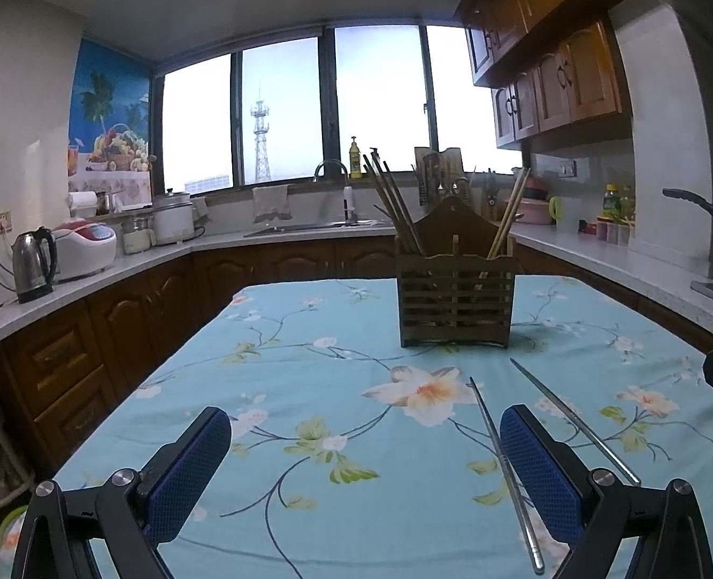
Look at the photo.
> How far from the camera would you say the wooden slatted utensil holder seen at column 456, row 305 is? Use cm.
38.7
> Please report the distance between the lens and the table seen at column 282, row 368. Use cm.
36.9
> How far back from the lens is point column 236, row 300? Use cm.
64.3
